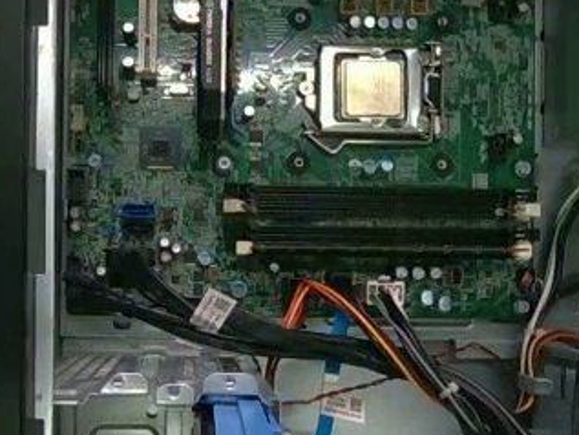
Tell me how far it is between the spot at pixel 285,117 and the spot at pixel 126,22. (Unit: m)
Close to 0.095m.
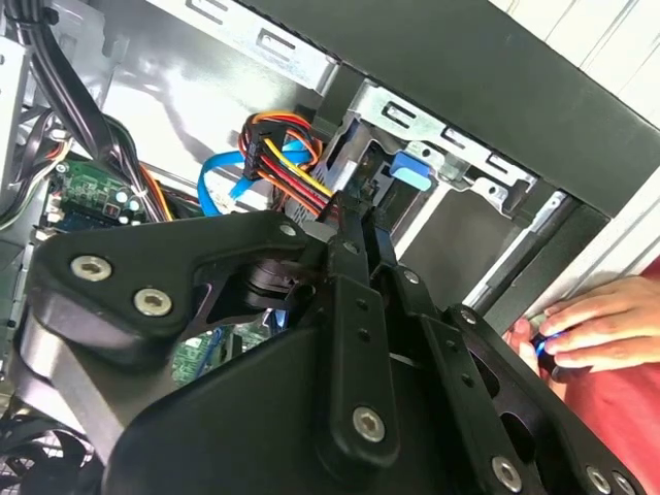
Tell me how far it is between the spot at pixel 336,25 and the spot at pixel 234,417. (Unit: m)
Close to 0.111m.
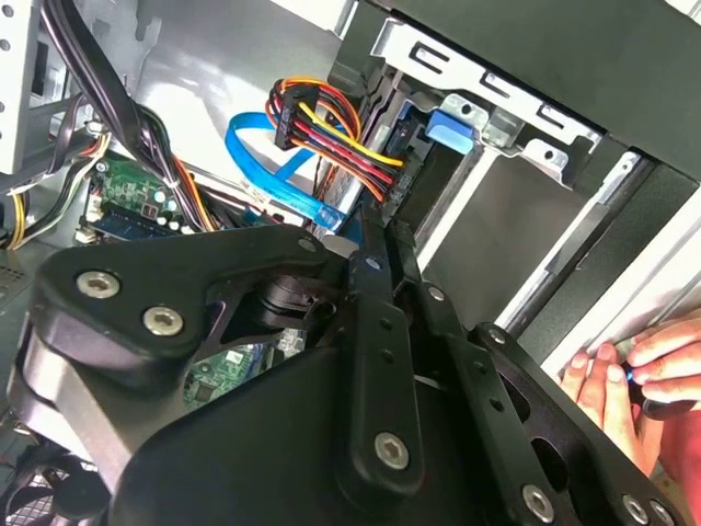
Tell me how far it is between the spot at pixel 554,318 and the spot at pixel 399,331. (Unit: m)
Close to 0.107m.
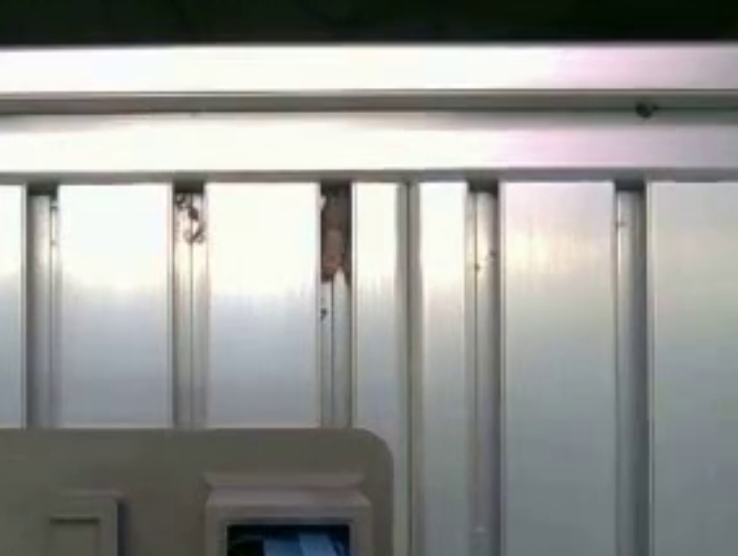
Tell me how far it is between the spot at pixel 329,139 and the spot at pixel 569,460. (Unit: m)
Close to 0.109m.
